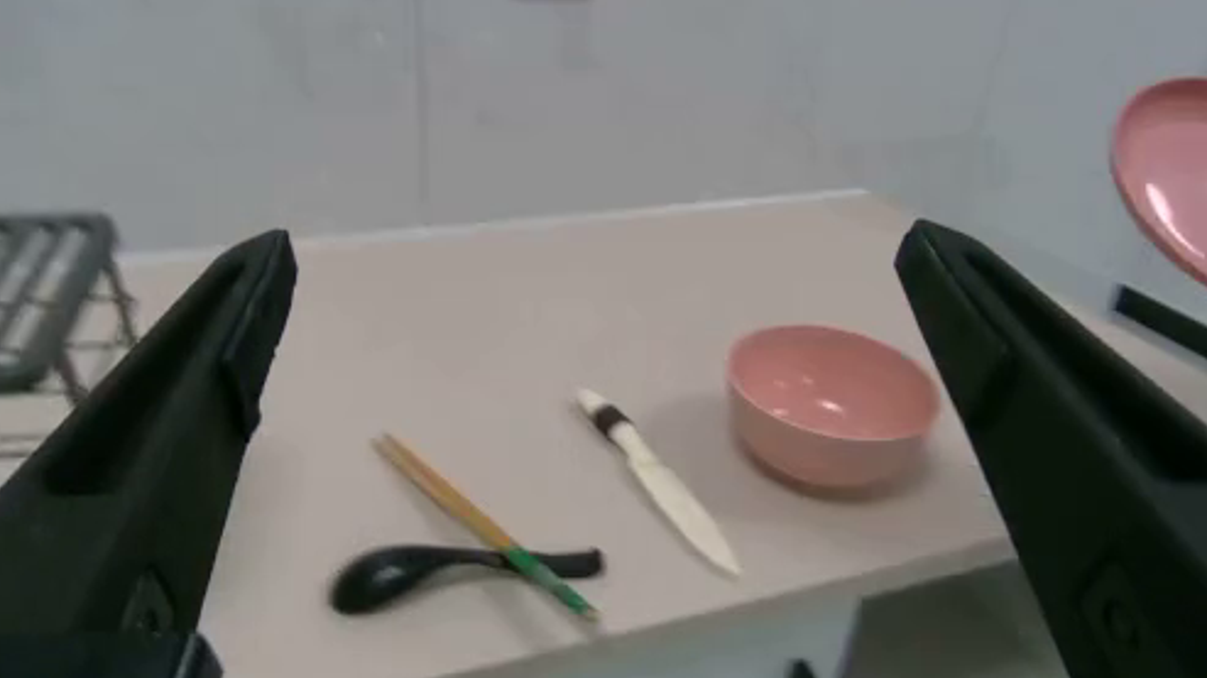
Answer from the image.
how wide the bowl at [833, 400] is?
about 144 millimeters
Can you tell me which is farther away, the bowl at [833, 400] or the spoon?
the bowl
